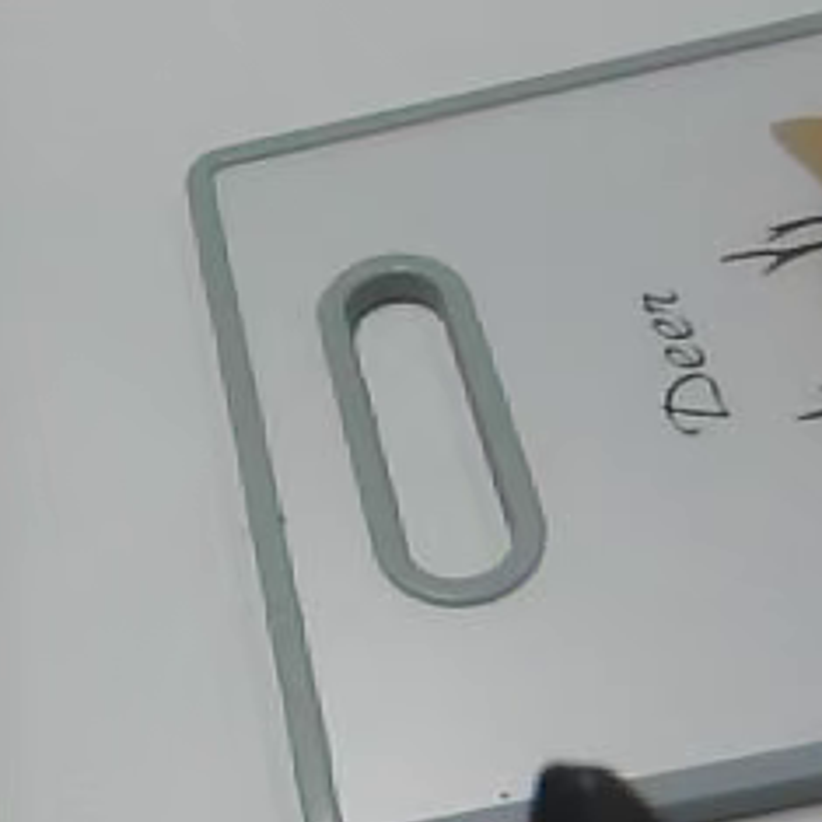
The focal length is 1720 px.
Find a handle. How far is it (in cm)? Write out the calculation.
Location: (386, 281)
Edge pixels: (351, 455), (508, 406)
Size in the image = √((508 − 351)² + (455 − 406)²) = 164 px
True size ≈ 3.9 cm
Depth = focal length × true size ÷ size in the image = 1720 × 3.9 ÷ 164 = 40.9 cm
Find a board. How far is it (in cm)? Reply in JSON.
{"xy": [774, 578], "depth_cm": 36.6}
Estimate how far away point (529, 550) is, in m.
0.38
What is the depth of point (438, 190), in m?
0.45
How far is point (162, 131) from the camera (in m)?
0.49
